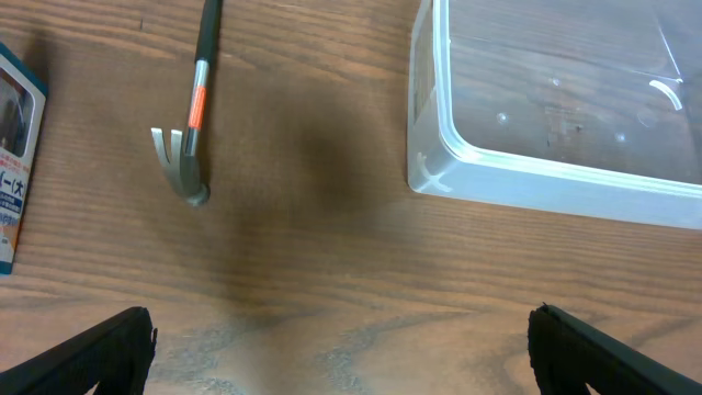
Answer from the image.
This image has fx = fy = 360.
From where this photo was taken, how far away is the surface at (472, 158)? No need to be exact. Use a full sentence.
The surface at (472, 158) has a depth from the camera of 18 centimeters.
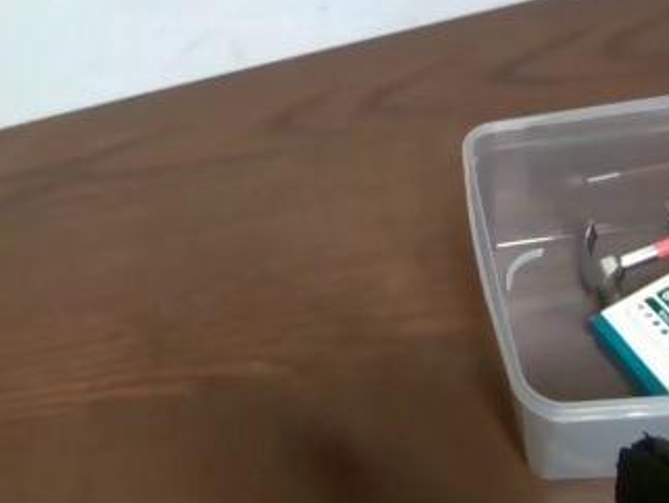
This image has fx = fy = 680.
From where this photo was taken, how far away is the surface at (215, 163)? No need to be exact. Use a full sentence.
The surface at (215, 163) has a depth from the camera of 58 centimeters.
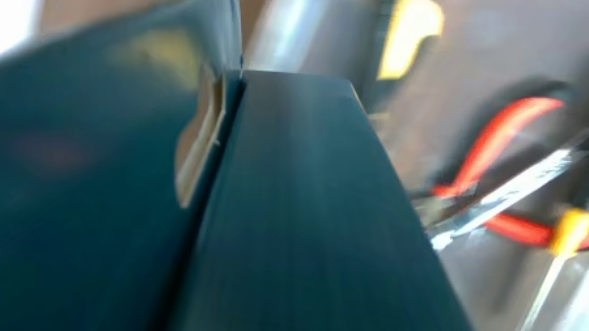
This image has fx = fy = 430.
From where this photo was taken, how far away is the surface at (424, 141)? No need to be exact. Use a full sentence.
The surface at (424, 141) has a depth from the camera of 24 centimeters.
